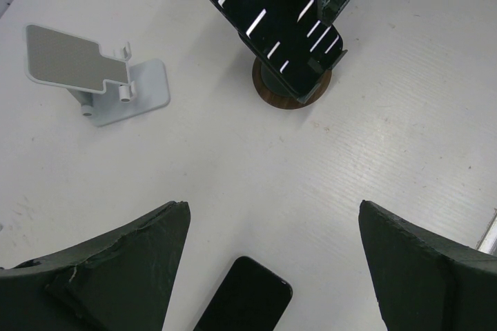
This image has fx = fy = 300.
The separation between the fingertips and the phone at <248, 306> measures 8.2 in.
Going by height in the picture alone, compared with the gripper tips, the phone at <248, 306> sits lower.
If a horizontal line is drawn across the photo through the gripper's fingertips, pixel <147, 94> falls above it.
